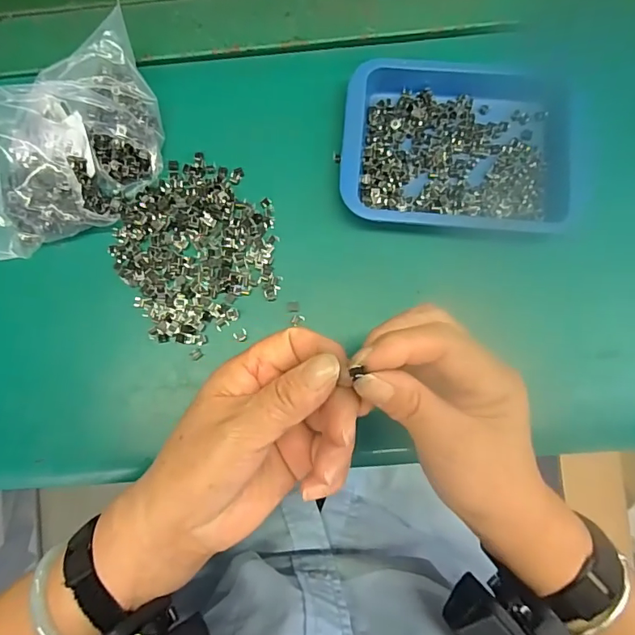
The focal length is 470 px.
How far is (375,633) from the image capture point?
27.2cm

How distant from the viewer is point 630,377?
328 millimetres

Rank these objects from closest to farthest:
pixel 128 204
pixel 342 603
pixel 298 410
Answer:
pixel 298 410 → pixel 342 603 → pixel 128 204

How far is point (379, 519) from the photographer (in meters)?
0.437

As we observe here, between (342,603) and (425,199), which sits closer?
(342,603)

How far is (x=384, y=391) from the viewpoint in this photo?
21.8 cm

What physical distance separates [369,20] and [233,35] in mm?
103

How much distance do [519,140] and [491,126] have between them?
22 mm

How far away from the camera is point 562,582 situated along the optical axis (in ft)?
0.832

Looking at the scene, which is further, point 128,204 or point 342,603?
point 128,204

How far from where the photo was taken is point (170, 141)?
33.4 cm

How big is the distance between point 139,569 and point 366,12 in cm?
39.4

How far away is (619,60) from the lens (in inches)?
13.53

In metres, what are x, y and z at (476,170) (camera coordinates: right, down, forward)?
(0.109, -0.103, 0.338)

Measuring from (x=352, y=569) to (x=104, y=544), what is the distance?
0.584ft

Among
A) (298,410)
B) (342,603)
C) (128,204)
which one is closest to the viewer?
(298,410)

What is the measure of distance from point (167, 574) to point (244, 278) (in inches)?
7.12

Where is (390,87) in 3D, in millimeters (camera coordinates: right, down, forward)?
(51, -167, 345)

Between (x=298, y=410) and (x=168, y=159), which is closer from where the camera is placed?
(x=298, y=410)

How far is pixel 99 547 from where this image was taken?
22.9 centimetres

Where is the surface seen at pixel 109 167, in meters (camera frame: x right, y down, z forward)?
(-0.146, -0.105, 0.316)

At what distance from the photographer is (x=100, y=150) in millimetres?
313
